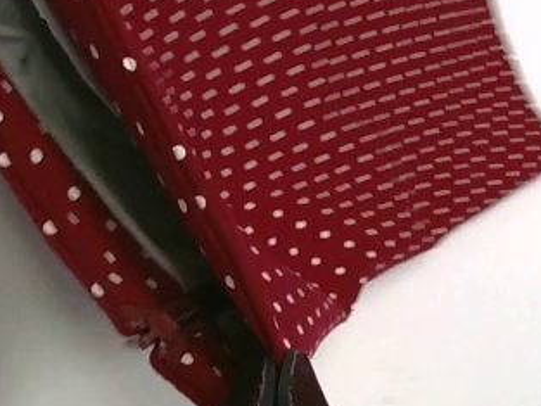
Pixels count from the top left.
1. Can you tell how far the spot at (522, 71) is from the camera?
Roughly 18.4 inches.
2. Given the spot at (267, 14) and the spot at (460, 291), return the one closer to the camera.
The spot at (267, 14).
3. Compare the depth of the spot at (215, 149) and the spot at (23, 299). Which is farther?
The spot at (215, 149).
4. Is it the spot at (151, 92) or the spot at (234, 133) that's closer to the camera?
The spot at (151, 92).
